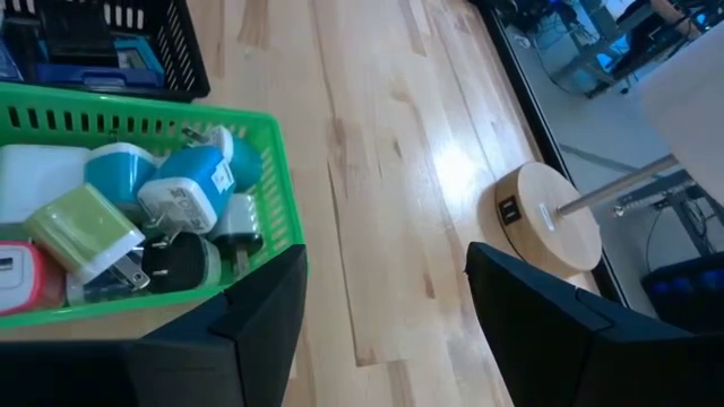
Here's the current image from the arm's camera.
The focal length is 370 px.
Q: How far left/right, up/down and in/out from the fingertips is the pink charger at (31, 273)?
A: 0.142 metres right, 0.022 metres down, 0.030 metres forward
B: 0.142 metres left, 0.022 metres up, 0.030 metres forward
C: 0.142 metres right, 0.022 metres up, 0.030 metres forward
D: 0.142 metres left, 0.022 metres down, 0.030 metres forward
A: D
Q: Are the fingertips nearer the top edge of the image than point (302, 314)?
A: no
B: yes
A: B
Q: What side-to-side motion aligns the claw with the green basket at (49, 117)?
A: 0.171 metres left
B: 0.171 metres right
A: A
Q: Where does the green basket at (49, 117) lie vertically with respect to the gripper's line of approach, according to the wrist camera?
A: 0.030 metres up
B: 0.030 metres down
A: A
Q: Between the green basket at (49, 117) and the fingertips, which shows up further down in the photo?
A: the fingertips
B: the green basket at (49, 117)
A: A
